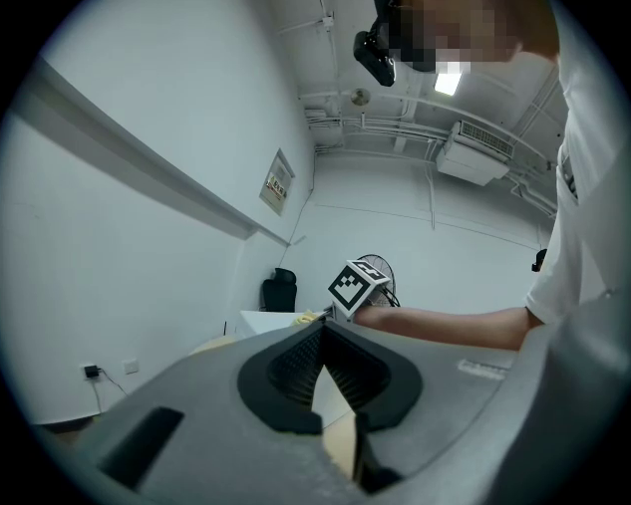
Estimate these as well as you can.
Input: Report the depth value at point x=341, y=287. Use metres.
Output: About 0.237 m.
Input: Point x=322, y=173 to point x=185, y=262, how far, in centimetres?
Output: It comes to 203.7 cm.
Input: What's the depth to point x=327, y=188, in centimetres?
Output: Somewhere near 205.1 cm.
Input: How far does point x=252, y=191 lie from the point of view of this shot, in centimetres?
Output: Approximately 108.9 cm.
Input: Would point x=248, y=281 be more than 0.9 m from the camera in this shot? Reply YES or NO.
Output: YES
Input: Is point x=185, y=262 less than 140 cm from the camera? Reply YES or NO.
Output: YES
